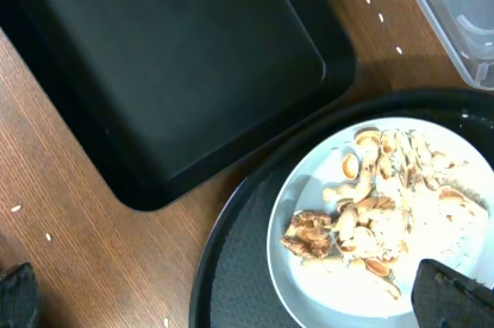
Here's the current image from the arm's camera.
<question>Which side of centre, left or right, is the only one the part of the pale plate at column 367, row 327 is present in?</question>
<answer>Right.</answer>
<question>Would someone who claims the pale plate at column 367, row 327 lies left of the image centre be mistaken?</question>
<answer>Yes.</answer>
